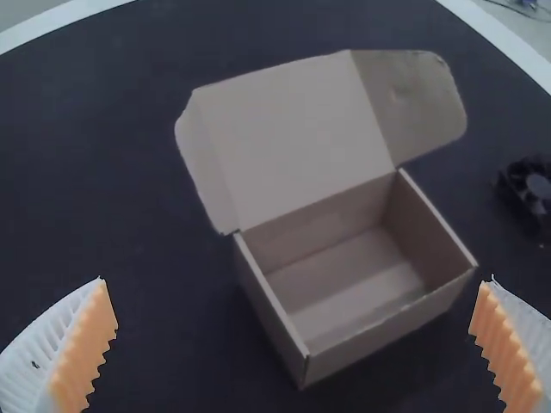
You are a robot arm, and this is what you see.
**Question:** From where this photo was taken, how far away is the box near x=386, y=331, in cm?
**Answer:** 39.1 cm

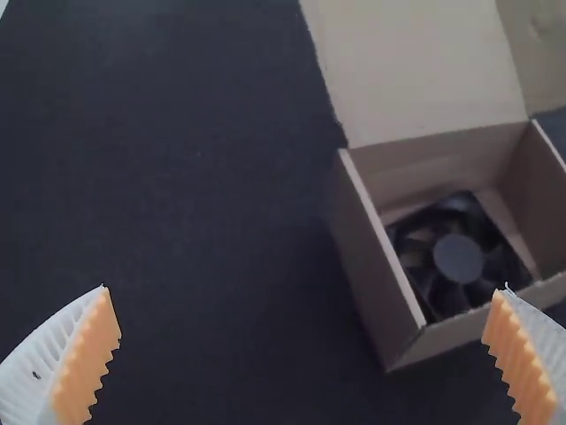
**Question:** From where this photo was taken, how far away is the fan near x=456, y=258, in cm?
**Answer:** 33.7 cm

